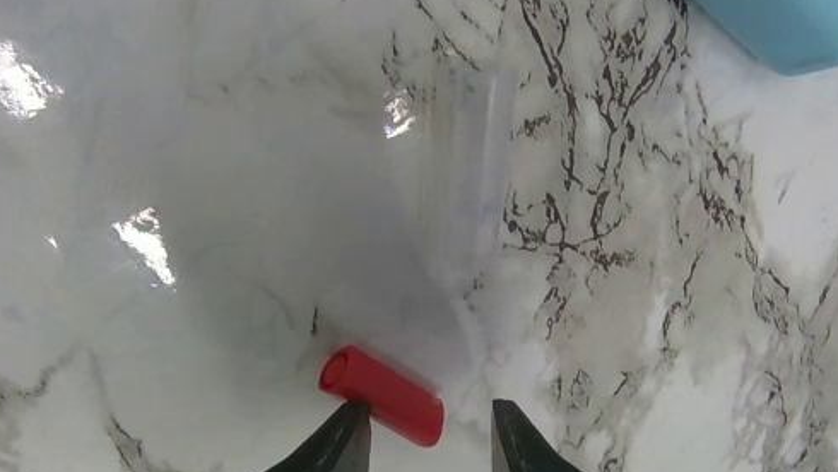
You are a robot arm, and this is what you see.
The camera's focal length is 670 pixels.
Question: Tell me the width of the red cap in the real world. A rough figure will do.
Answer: 11 millimeters.

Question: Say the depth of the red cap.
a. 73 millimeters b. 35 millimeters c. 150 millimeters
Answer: c

